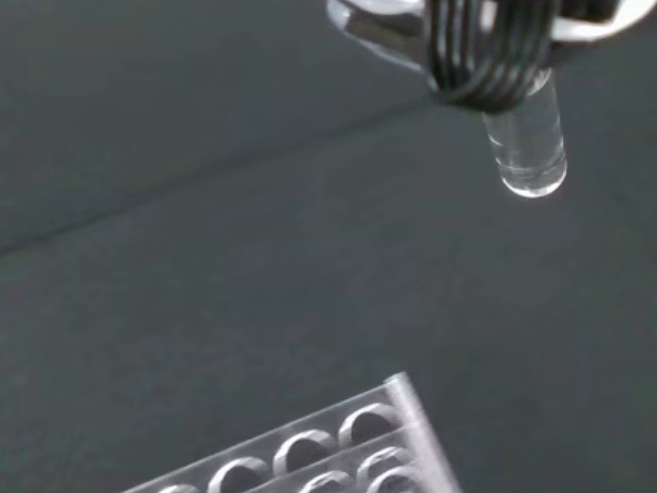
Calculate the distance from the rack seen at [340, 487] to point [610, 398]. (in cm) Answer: 11.6
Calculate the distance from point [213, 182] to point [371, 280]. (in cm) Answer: 11.3
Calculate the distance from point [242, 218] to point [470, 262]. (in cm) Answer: 12.1
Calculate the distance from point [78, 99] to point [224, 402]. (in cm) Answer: 24.0
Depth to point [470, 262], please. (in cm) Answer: 42.5
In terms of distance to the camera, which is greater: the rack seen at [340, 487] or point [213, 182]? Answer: point [213, 182]
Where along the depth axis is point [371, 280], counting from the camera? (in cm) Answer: 43.0
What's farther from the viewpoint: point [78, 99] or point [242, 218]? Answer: point [78, 99]
